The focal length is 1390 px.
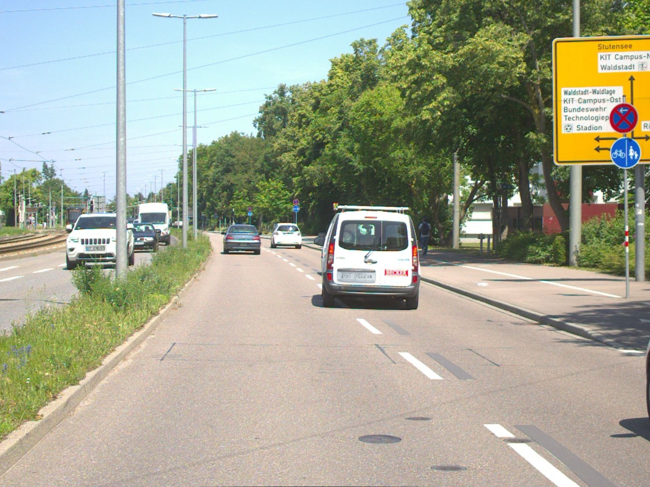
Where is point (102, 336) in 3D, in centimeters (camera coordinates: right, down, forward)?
(-245, 102, 1530)

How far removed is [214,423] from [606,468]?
10.0 ft

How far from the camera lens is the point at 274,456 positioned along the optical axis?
874 centimetres

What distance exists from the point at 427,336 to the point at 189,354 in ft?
14.7

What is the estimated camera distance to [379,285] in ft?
79.5

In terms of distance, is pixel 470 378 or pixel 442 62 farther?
pixel 442 62

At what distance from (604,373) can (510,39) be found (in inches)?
1214

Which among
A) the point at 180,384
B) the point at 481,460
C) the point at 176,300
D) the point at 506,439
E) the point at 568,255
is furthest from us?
the point at 568,255

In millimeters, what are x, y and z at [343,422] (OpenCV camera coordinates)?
(139, 1326, 10383)

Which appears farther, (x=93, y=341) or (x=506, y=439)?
(x=93, y=341)

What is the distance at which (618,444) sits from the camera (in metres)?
9.60

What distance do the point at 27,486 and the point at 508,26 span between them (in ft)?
133

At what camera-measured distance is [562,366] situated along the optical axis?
48.8 feet

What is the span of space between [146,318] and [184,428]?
26.3 feet

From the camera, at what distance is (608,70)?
107 ft

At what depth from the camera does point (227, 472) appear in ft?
27.2

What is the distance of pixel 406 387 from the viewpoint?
1249 centimetres

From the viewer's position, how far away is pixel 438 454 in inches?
350

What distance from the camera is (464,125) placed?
5006cm

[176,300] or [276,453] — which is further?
[176,300]

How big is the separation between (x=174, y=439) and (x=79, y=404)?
1.57 meters

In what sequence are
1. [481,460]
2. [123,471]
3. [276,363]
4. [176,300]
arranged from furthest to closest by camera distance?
1. [176,300]
2. [276,363]
3. [481,460]
4. [123,471]

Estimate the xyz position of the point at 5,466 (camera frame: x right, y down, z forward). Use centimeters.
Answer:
(-182, 127, 794)
